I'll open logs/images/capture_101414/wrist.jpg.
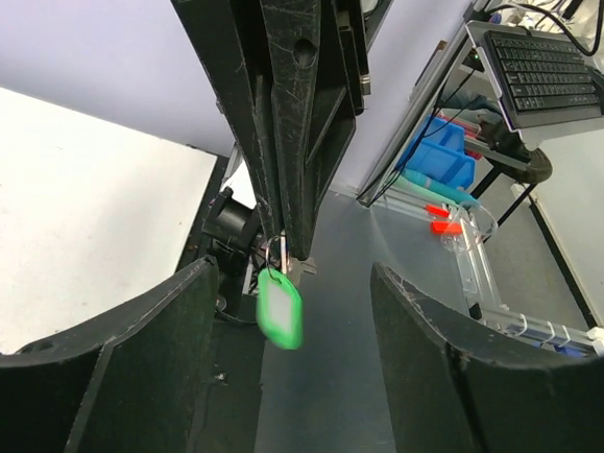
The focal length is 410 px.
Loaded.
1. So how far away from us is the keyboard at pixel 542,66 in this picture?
The depth is 62.8 centimeters.
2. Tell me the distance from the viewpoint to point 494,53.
Depth: 56.6 centimeters.
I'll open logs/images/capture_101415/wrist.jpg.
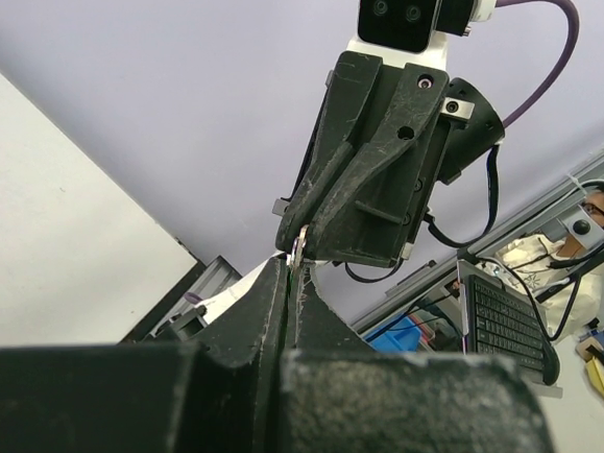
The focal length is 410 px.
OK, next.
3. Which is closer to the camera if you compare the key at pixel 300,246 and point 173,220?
The key at pixel 300,246 is closer to the camera.
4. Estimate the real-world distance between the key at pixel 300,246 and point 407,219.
Estimated: 8.5 centimeters.
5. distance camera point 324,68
Its depth is about 66.6 centimeters.
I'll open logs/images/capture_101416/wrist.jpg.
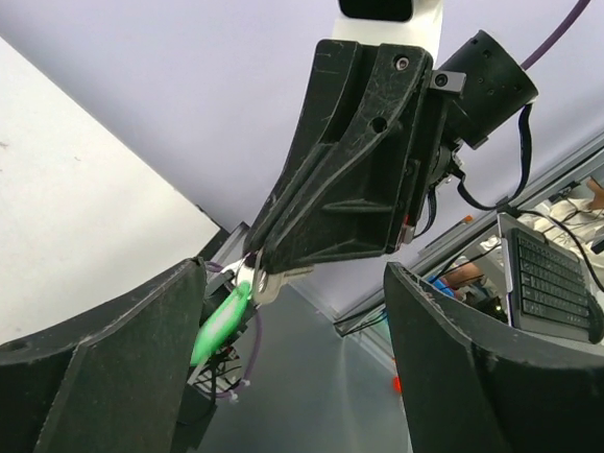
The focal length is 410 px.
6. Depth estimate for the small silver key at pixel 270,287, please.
Close to 16.5 centimeters.
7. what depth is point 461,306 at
Close to 10.1 centimeters.
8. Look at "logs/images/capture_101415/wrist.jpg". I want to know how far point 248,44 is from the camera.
67.8 centimeters from the camera.
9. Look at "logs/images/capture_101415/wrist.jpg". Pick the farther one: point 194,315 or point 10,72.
It would be point 10,72.
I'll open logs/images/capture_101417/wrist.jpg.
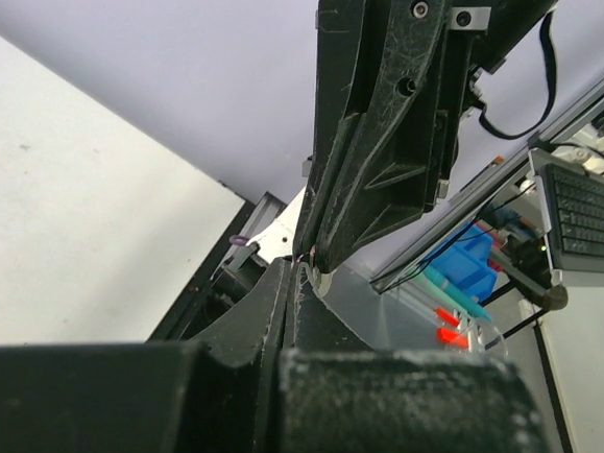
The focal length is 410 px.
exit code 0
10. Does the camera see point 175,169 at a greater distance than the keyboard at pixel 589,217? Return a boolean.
True
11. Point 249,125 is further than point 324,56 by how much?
By about 56.8 centimeters.
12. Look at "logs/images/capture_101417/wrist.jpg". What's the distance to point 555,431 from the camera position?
219.9 centimeters or so.
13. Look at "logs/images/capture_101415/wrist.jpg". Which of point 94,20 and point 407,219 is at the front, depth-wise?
Closer: point 407,219
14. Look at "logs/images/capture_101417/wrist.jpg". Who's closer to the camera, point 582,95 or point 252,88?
Point 582,95 is closer.
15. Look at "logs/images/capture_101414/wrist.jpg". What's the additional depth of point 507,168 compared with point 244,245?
Roughly 94.1 centimeters farther from the camera.
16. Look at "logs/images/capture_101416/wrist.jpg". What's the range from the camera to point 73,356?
6.9 centimeters.
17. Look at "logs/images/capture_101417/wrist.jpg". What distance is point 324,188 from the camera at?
The depth is 15.9 centimeters.
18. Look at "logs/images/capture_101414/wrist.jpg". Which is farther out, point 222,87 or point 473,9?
Point 473,9, by depth.
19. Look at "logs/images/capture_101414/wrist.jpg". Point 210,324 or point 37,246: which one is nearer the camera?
That would be point 210,324.
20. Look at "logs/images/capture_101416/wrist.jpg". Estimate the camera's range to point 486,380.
I'd estimate 6.3 centimeters.
